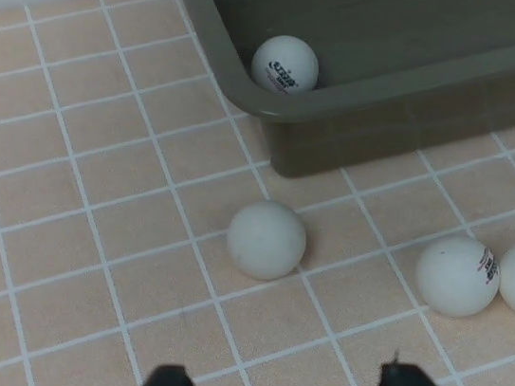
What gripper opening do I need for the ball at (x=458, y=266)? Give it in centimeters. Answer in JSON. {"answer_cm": 3.8}
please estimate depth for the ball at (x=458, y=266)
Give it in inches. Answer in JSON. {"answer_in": 16.0}
